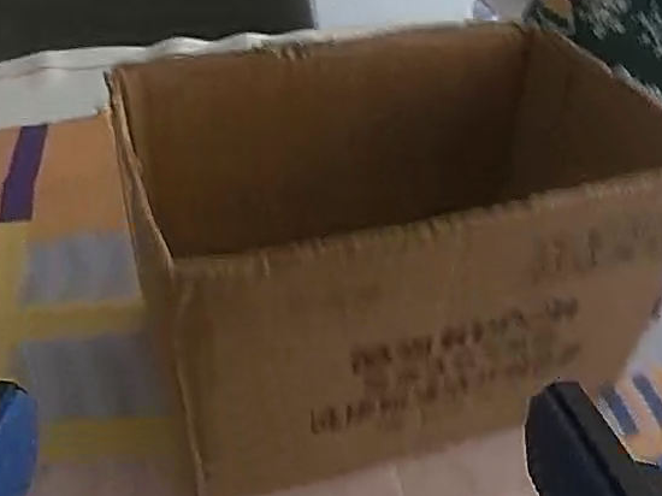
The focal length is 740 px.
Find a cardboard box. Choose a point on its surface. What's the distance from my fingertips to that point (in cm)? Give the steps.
Where the fingertips would meet: at (279, 387), depth ≈ 13.1 cm
Cardboard box: at (413, 269), depth ≈ 24.9 cm
Forward = object depth - fingertip depth = 24.9 - 13.1 = 11.8 cm
Right of the fingertips ≈ 4.5 cm
Down from the fingertips ≈ -0.9 cm
Total distance = √(forward² + right² + down²) = √(11.8² + 4.5² + (-0.9)²) = 12.7 cm
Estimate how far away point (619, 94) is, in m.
0.33
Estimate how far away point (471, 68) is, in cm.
38.3
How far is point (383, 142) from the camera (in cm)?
39.5
